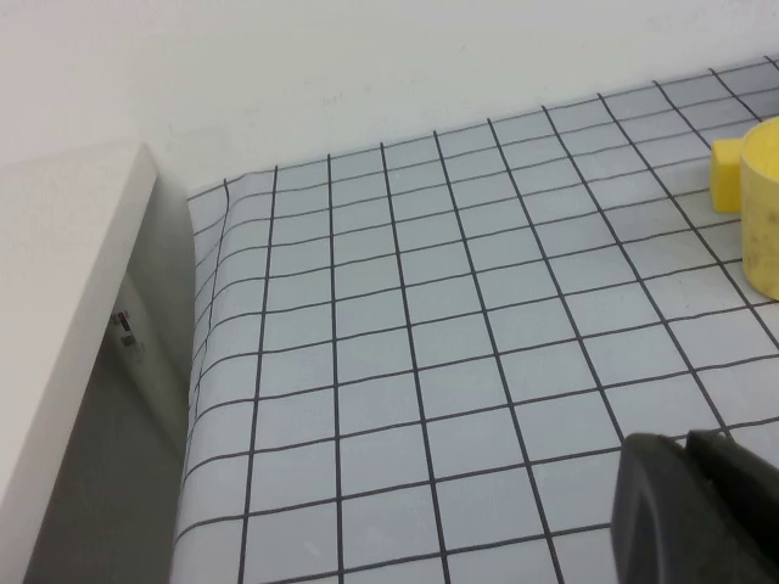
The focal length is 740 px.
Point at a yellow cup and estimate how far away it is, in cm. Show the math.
Pixel: (761, 140)
Opposite edges: (759, 124), (759, 291)
Apparent span = 291 - 124 = 167 px
Real span: about 10.2 cm
Distance from the camera = focal length * real span / apparent span = 740 * 10.2 / 167 = 45.2 cm
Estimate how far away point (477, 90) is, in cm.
67.5
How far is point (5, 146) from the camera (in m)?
0.677
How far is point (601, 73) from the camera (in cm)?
67.7
